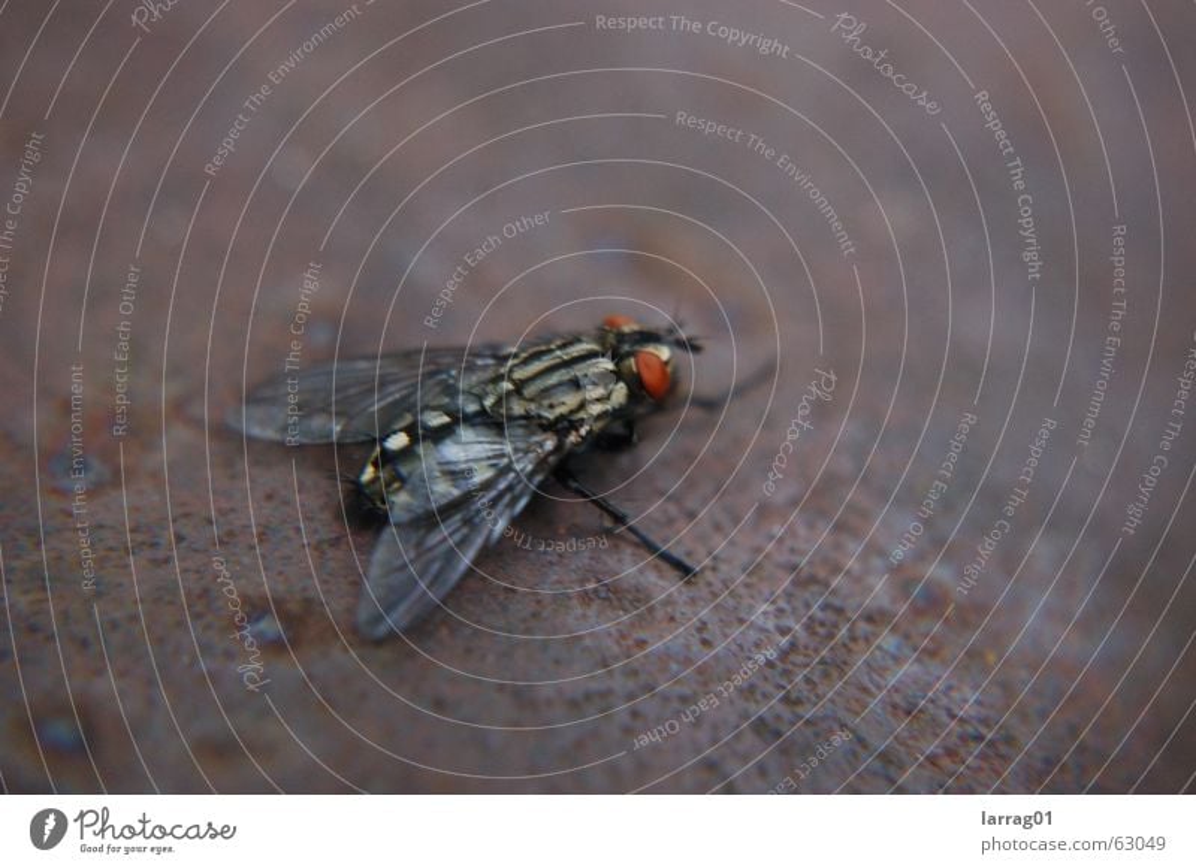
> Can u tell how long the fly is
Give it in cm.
1.4 centimetres
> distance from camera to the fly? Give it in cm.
3.6 centimetres
